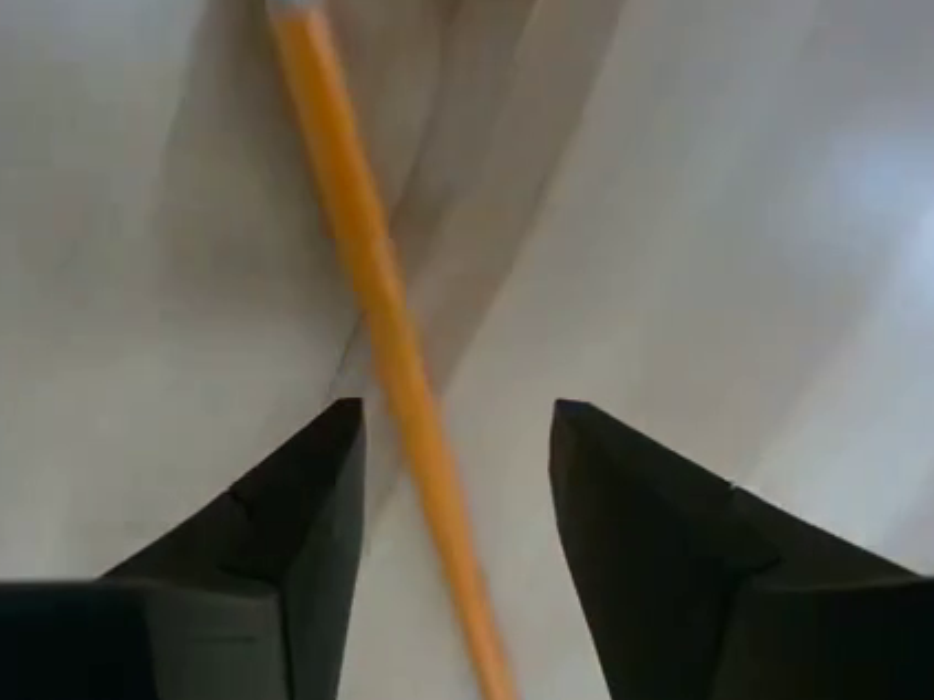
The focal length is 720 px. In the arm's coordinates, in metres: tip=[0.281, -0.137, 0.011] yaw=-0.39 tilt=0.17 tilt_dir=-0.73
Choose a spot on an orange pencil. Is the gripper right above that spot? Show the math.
Orange pencil: pixel (349, 197)
Where the gripper would land: (442, 367)
Offset right in the image ≈ -0.017 m
Offset up in the image ≈ 0.033 m
Image right, in the arm's axes = (cos(yaw), sin(yaw)) = (cos(-0.39), sin(-0.39)) = (0.925, -0.380)
Image up, in the arm's axes = (-sin(yaw), cos(yaw)) = (0.380, 0.925)
Move = offset right × image right + offset up × image up = -0.017 × (0.925, -0.380) + 0.033 × (0.380, 0.925) = (-0.003, 0.037) m
Target = tip + move = (0.281, -0.137) + (-0.003, 0.037) = (0.278, -0.100) m
Distance to move = √((-0.003)² + 0.037²) = 0.037 m
Lined up (within 0.02 m)? 0.037 ≥ 0.02, so no
